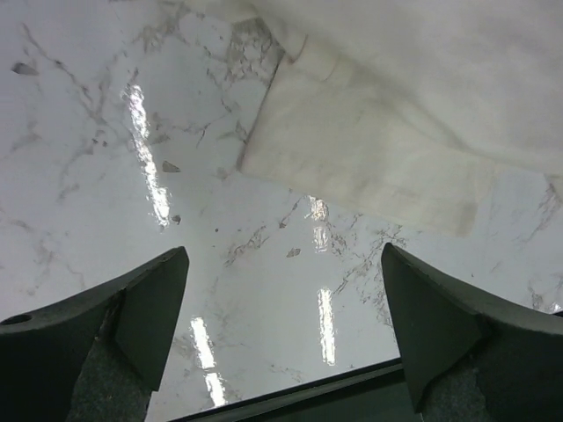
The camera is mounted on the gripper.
Input: How far from the camera would you say the point at 135,252 is? I need it in centimeters.
Output: 22.6 centimeters
Input: depth check: the point at 75,301 vs the point at 270,149, which is farther
Output: The point at 270,149
Input: How far is the point at 319,360 from where the picture was taken? I need it in centimeters.
Output: 30.3 centimeters
Input: In this picture, how far from the camera is the point at 285,334? I need it in centimeters.
Output: 28.3 centimeters
Input: Please tell me the depth of the point at 142,141 as seen from the camera. I need it in centimeters.
Output: 20.1 centimeters
Input: What depth would a depth sensor at the camera report for the point at 73,319? I need it in centimeters.
Output: 7.4 centimeters
